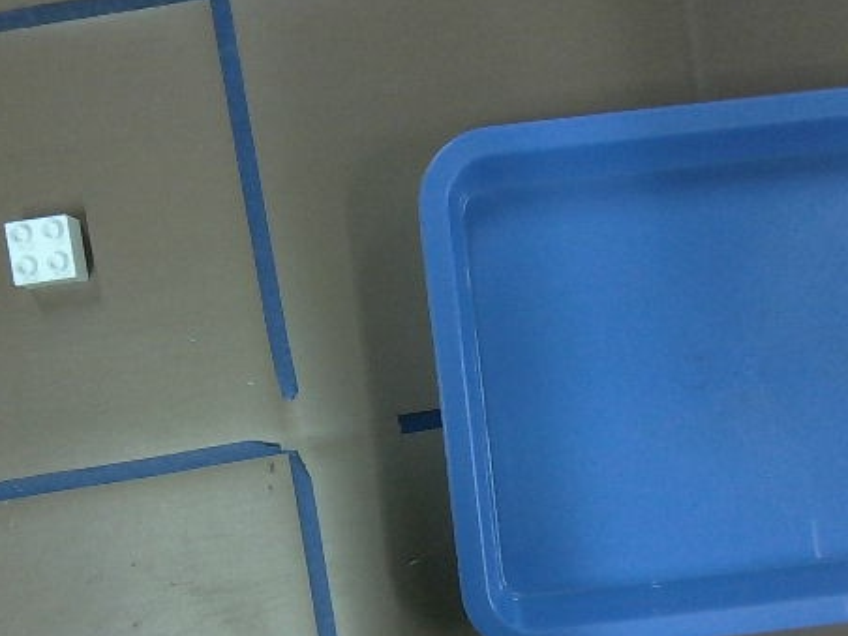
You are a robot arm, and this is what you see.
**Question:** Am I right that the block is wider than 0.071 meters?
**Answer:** Nope.

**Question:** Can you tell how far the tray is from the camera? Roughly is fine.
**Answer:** Its depth is about 0.46 meters.

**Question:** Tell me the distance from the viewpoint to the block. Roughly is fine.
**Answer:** It's about 0.44 meters away.

